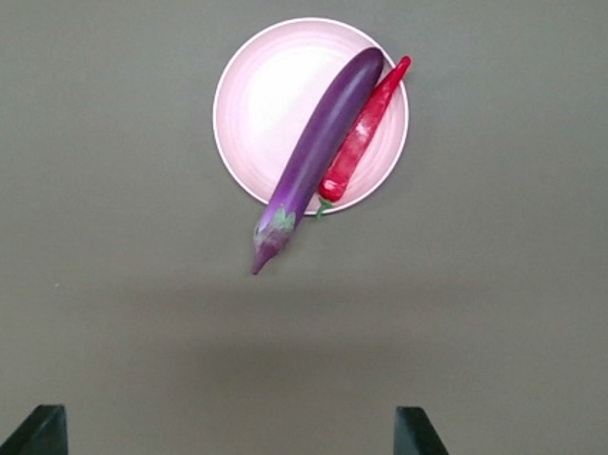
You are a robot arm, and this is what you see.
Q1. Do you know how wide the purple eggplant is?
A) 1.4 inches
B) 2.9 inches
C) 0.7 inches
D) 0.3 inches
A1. A) 1.4 inches

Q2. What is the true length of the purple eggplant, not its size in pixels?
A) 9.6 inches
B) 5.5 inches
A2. A) 9.6 inches

